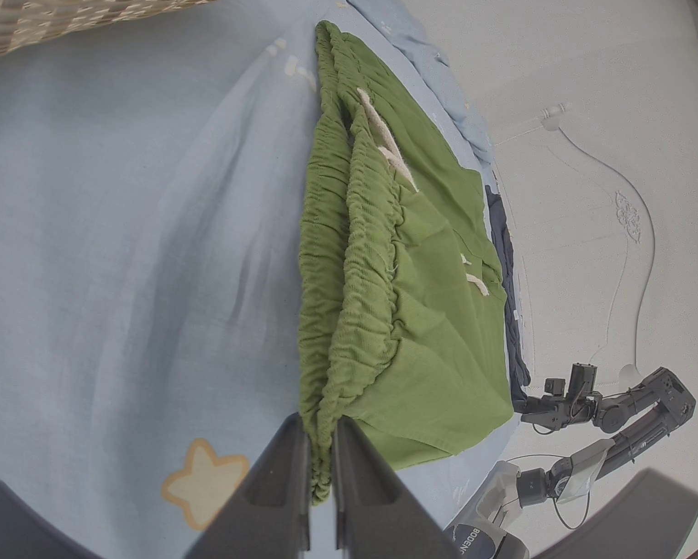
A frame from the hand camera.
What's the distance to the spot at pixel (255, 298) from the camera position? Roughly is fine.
0.09 m
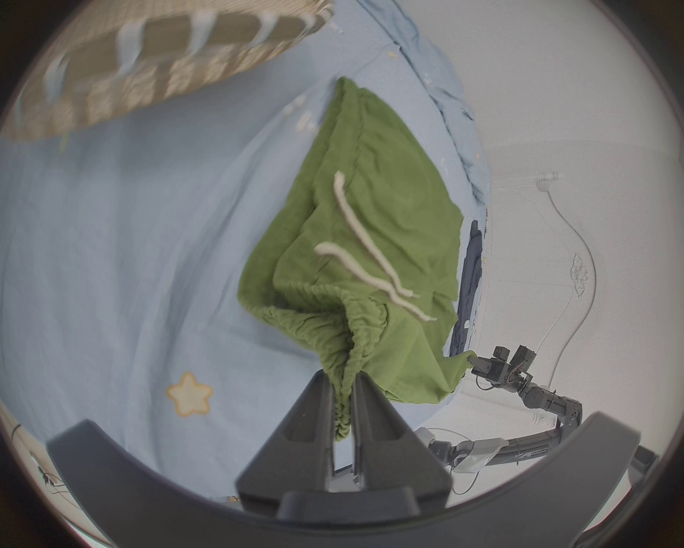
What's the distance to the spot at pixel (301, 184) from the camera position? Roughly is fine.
0.14 m
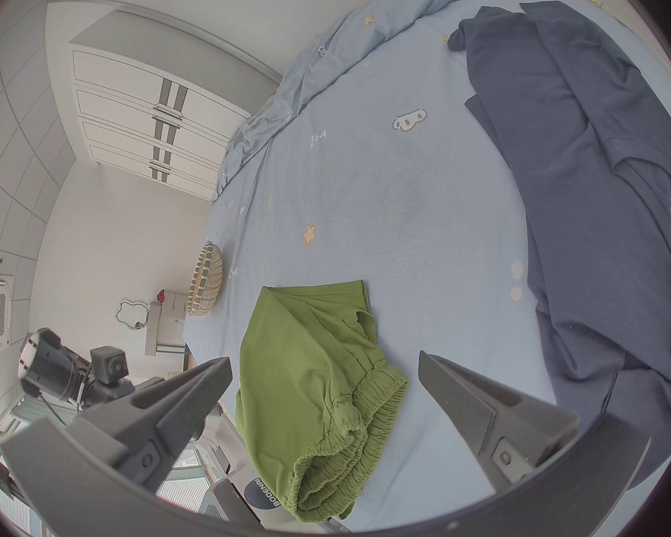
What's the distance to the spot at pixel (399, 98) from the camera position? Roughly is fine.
0.26 m
